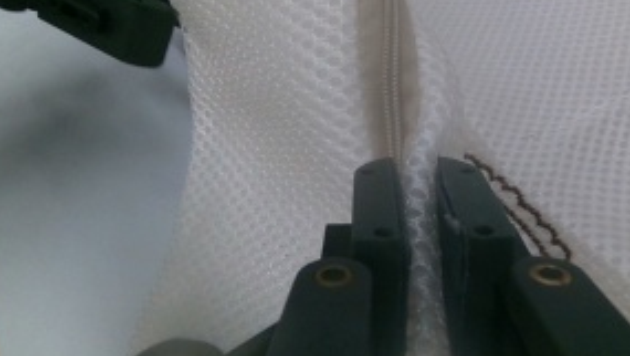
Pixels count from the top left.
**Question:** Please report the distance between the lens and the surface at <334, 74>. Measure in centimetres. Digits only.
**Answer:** 12.8

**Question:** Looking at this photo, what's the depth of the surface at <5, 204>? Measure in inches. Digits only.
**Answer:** 10.0

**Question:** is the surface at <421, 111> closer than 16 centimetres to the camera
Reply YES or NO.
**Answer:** YES

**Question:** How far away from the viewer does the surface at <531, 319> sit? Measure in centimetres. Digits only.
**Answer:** 6.1

